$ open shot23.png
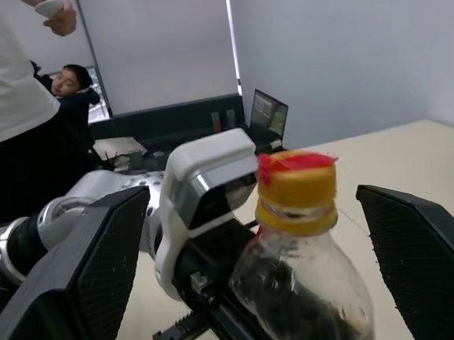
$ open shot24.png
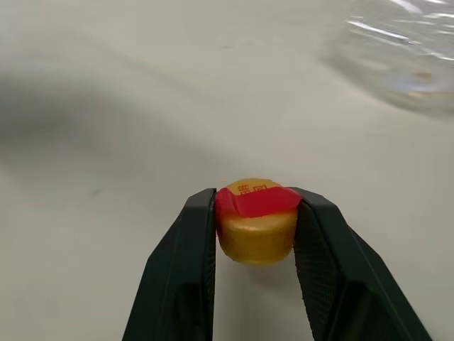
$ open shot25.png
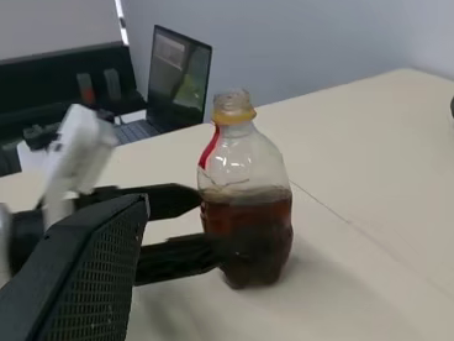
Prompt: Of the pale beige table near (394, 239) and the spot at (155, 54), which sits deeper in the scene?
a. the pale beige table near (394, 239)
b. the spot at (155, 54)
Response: b

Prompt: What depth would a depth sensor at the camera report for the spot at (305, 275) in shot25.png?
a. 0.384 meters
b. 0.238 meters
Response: a

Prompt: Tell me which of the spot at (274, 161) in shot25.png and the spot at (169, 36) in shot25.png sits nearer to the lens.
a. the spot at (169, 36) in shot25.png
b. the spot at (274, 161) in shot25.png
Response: b

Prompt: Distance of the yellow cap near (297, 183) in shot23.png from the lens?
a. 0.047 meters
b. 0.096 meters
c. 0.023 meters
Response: b

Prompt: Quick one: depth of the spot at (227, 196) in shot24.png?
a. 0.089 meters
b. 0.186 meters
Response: a

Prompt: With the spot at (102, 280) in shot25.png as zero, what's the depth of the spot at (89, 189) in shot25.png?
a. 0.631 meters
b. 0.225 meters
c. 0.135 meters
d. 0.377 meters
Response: b

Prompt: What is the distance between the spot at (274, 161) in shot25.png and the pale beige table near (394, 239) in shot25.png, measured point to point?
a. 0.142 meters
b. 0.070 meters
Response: a

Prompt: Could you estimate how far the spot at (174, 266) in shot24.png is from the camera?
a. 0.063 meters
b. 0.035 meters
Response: a

